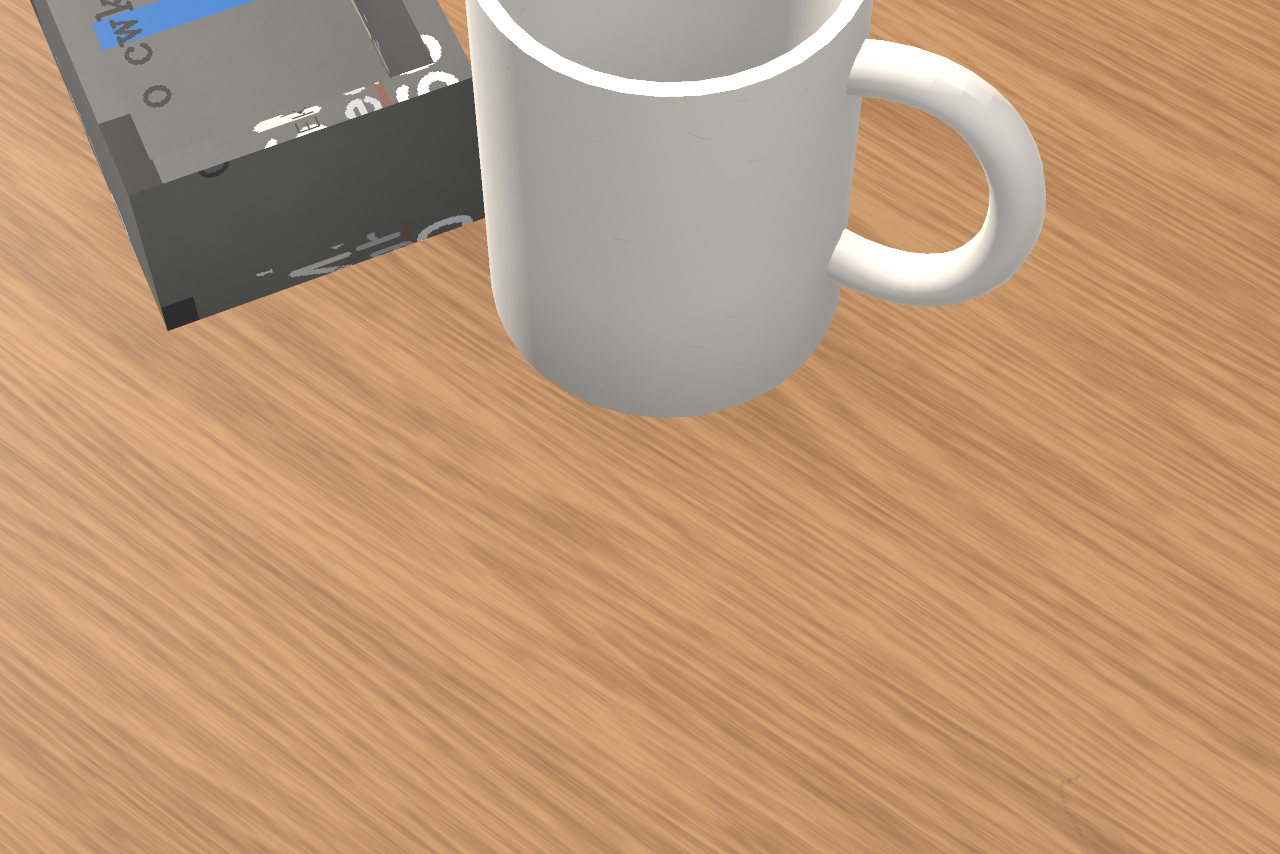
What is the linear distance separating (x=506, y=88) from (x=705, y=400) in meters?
0.09

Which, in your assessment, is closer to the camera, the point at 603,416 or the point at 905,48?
the point at 905,48

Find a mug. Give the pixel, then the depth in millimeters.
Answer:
(709, 188), 435 millimeters

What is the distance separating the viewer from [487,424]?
49.7 cm

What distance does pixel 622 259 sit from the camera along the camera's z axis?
45.3cm

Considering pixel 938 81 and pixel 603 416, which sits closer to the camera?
pixel 938 81

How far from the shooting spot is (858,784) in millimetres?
458

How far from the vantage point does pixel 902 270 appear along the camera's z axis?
48.1 centimetres

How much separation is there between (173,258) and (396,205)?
0.150ft

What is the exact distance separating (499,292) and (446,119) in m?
0.04

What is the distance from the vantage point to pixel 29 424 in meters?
0.50

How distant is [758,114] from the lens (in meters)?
0.42

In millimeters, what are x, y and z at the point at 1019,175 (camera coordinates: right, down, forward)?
(65, -43, 440)

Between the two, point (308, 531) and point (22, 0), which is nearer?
point (308, 531)

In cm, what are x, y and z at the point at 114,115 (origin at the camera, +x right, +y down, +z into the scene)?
(-9.8, -5.8, 47.9)

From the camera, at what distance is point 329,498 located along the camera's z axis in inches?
19.22

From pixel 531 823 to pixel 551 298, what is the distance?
0.10 meters

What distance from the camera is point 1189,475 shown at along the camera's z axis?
19.31 inches
